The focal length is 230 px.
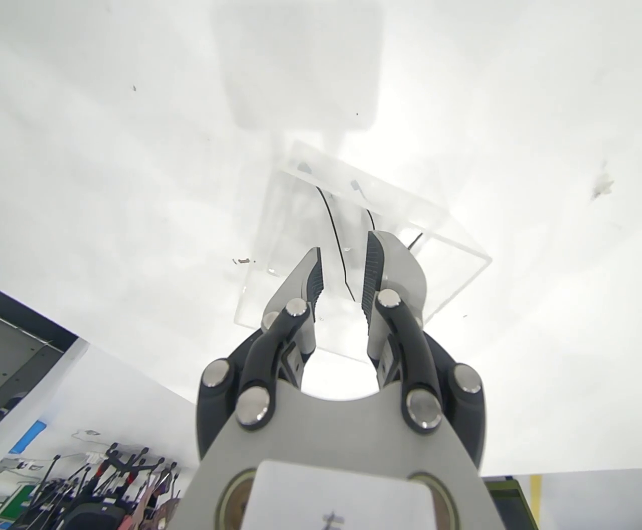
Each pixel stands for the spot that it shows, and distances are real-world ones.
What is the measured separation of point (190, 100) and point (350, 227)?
0.098 metres

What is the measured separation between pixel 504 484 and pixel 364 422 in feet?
10.218

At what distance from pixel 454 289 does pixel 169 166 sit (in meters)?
0.191

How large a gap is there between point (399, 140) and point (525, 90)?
54 mm

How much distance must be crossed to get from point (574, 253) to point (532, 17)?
0.417ft

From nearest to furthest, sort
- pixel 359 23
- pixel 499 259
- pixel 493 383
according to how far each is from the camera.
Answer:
pixel 359 23, pixel 499 259, pixel 493 383

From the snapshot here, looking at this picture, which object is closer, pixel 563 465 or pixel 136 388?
pixel 563 465

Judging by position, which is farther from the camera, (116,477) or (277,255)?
(116,477)

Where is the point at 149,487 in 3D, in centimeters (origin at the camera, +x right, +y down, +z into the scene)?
(-228.9, 287.0, 265.4)

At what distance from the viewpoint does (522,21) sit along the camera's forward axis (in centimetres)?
8.4

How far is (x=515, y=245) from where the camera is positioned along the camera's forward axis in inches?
5.37

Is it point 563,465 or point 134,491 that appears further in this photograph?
point 134,491

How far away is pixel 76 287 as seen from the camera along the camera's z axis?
0.173m

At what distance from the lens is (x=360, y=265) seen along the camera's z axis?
5.90 inches

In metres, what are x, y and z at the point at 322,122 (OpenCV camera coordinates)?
(-0.008, -0.059, 0.105)

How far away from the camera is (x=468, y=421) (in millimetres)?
59

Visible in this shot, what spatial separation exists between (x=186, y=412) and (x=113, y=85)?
272.4 centimetres

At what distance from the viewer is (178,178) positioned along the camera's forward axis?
123 millimetres

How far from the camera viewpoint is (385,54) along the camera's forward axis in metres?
0.091

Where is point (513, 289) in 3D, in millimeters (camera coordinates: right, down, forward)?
(121, 29, 156)

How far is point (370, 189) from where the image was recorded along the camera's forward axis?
121 millimetres

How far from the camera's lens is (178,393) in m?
0.265

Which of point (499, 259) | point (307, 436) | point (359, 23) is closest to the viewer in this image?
point (307, 436)
